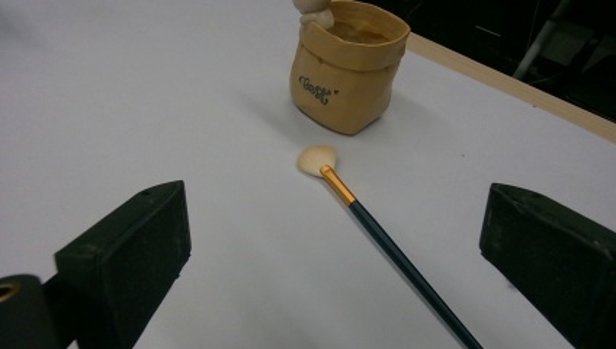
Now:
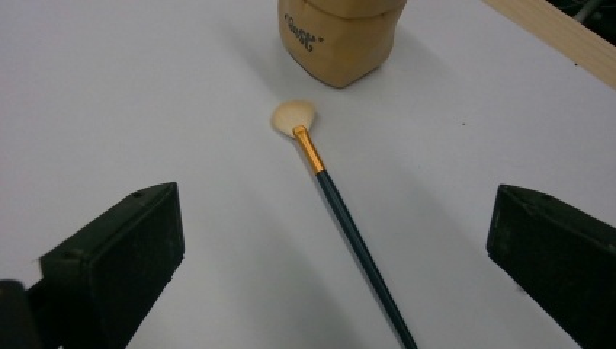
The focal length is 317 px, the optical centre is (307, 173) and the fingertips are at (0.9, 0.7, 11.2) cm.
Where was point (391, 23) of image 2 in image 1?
[391, 77]
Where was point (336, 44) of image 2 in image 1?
[350, 94]
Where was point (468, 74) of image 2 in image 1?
[454, 118]
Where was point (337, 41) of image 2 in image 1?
[351, 92]
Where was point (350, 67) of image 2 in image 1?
[362, 115]
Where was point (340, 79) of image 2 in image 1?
[353, 126]
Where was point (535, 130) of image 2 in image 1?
[522, 156]
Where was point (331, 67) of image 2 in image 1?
[345, 116]
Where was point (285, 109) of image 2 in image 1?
[310, 153]
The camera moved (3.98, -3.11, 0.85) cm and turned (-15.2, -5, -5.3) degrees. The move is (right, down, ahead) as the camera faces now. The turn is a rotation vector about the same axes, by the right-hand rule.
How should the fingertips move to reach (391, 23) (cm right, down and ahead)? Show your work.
Match in image 1: (391, 77)
Lens distortion: small
Without the rotation = (391, 77) rotated by (15.2, 5, 5.3) degrees = (449, -19)
Parallax in x = 449 − 391 = 58 px
Pixels from centre = 449 − 307 = 142 px
Depth = (focal length × move right − pixels from centre × move ahead) / parallax = (317 × 3.98 − 142 × 0.85) / 58 = (1261.66 − 120.7) / 58 = 1140.96 / 58 = 19.7 cm
Right of the camera = (x − centre x) × depth / focal length = (391 − 307) × 19.7 / 317 = 5.2 cm
Down from the camera = (y − centre y) × depth / focal length = (23 − 173) × 19.7 / 317 = -9.3 cm
Offset = (right, down, depth) − fingertips = (5.2, -9.3, 19.7) − (0.9, 0.7, 11.2) = (4.3, -10.0, 8.5) cm
Would the fingertips close on that exact spot? no
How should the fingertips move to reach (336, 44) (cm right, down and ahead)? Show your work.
Match in image 1: (350, 94)
Lens distortion: small
Without the rotation = (350, 94) rotated by (15.2, 5, 5.3) degrees = (397, 0)
Parallax in x = 397 − 336 = 61 px
Pixels from centre = 397 − 307 = 90 px
Depth = (focal length × move right − pixels from centre × move ahead) / parallax = (317 × 3.98 − 90 × 0.85) / 61 = (1261.66 − 76.5) / 61 = 1185.16 / 61 = 19.4 cm
Right of the camera = (x − centre x) × depth / focal length = (336 − 307) × 19.4 / 317 = 1.8 cm
Down from the camera = (y − centre y) × depth / focal length = (44 − 173) × 19.4 / 317 = -7.9 cm
Offset = (right, down, depth) − fingertips = (1.8, -7.9, 19.4) − (0.9, 0.7, 11.2) = (0.9, -8.6, 8.2) cm
Would the fingertips close on that exact spot? no
